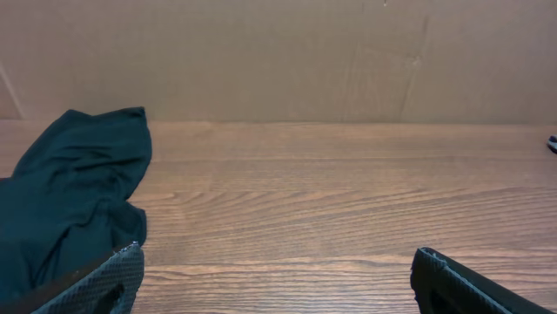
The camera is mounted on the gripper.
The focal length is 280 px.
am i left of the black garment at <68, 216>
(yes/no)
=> no
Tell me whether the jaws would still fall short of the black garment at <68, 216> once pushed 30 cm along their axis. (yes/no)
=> no
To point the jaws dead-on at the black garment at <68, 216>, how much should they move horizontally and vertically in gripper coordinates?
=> left by 22.5 cm, then down by 11.6 cm
